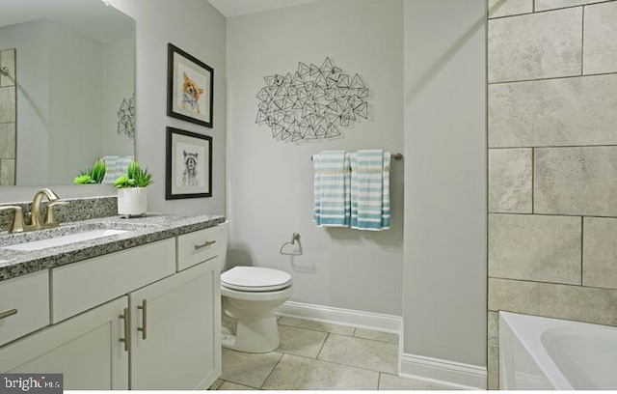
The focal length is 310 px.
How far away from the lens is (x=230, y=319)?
2113 millimetres

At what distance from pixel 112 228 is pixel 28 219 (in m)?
0.30

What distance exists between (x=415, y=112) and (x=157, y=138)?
5.17 ft

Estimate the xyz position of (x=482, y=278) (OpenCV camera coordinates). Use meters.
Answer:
(0.90, 0.42, 1.60)

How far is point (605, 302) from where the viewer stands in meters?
1.42

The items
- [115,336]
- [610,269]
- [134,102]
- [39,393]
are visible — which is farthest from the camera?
[134,102]

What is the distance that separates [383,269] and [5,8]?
2450mm

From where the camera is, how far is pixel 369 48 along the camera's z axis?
7.44ft

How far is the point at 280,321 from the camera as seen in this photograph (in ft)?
8.04

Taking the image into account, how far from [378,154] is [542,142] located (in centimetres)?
91

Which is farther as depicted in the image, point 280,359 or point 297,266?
point 297,266

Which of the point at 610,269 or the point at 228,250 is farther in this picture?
the point at 228,250

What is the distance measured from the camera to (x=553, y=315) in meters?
1.49

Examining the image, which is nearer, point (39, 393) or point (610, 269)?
point (39, 393)

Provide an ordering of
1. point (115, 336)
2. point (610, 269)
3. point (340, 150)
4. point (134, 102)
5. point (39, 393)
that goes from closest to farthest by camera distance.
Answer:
point (39, 393)
point (115, 336)
point (610, 269)
point (134, 102)
point (340, 150)

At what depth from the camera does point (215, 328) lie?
62.5 inches

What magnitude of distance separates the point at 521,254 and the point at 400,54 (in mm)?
1508

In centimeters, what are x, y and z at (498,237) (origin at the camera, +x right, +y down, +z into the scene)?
(97, 20, 157)

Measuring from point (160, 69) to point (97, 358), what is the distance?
1.68 m

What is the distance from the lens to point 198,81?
7.57ft

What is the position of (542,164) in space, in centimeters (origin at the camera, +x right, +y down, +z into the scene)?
(113, -16, 149)

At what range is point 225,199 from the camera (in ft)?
8.89

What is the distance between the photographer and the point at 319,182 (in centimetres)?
226
